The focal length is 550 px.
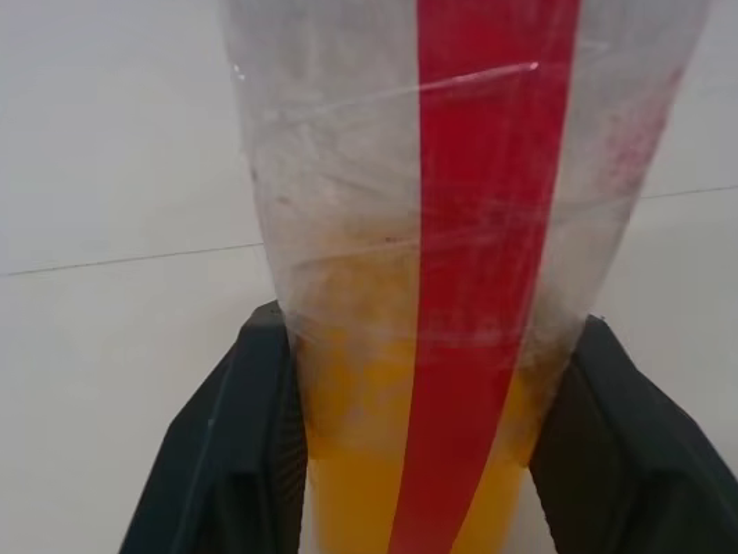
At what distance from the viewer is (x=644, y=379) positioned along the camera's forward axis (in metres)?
0.067

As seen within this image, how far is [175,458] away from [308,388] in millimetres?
19

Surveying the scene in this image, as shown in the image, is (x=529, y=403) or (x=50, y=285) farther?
(x=50, y=285)

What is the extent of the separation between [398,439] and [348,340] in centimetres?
1.5

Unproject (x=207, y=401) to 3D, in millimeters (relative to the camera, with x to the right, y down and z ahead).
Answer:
(-19, 15, 65)

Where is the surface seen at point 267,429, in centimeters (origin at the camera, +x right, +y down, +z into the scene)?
(-1.1, 1.7, 6.1)

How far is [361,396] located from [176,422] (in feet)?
0.073

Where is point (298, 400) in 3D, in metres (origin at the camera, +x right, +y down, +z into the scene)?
(-0.009, 0.016, 0.074)

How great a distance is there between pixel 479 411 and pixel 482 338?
0.011 meters

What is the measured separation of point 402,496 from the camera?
79 mm

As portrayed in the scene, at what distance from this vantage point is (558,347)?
6.8 centimetres

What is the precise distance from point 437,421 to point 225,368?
0.089ft

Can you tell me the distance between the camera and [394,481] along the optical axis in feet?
0.252

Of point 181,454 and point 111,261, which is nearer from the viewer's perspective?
point 181,454

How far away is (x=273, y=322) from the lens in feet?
0.247

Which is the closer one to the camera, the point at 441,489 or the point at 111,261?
the point at 441,489

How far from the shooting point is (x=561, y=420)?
2.74 inches

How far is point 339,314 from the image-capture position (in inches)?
2.65

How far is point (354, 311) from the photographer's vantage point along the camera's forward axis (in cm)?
6.6

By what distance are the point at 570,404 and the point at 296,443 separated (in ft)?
0.113

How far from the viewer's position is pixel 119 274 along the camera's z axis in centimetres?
19.6
